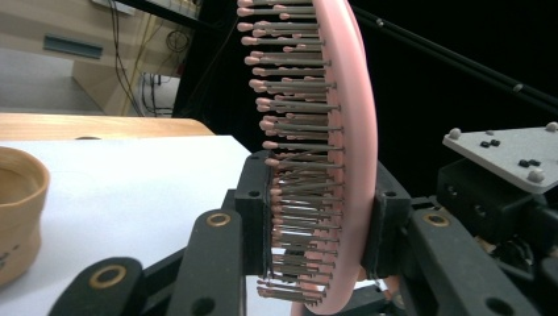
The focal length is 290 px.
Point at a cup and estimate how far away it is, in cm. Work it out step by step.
Pixel: (24, 173)
Edges: (25, 152), (25, 271)
Size in the image = 271 - 152 = 119 px
Actual size ~ 8.5 cm
Depth = focal length * actual size / size in the image = 290 * 8.5 / 119 = 20.7 cm
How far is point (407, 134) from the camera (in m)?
1.023
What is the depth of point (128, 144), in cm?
40.7
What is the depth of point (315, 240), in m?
0.088
